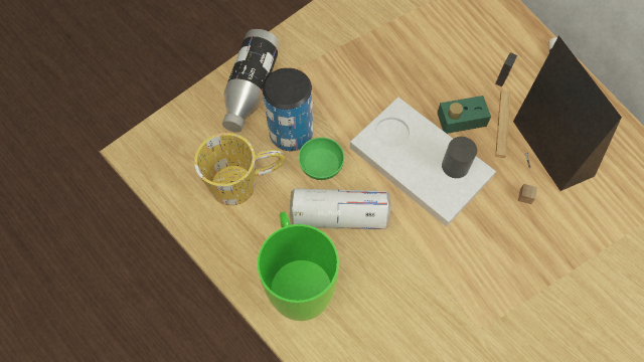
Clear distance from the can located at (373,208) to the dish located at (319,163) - 2.1 centimeters
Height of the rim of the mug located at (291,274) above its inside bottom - 11.0 centimeters
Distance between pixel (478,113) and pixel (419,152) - 10.9 centimeters
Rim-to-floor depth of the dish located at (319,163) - 1.9 centimeters
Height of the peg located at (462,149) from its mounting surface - 5.0 centimeters
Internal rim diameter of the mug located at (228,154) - 7.3 centimeters
